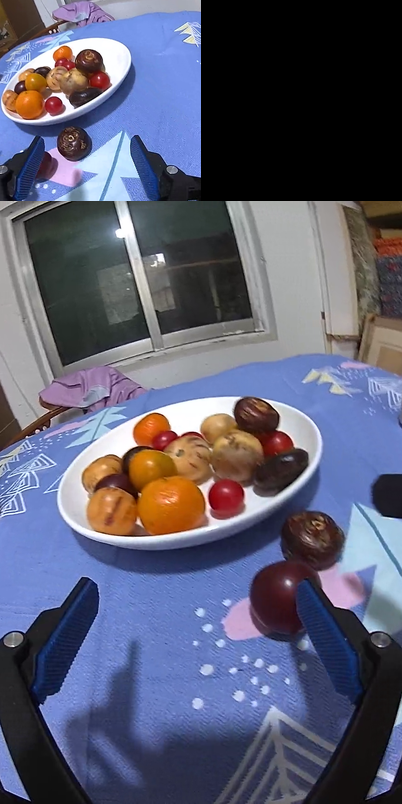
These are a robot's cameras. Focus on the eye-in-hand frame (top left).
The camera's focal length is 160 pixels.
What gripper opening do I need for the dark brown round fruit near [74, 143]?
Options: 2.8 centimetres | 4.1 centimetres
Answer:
4.1 centimetres
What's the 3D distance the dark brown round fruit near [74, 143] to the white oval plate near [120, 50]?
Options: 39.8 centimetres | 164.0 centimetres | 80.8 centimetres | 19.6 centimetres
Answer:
19.6 centimetres
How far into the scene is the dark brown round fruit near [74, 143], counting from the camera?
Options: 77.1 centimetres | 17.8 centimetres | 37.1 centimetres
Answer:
17.8 centimetres
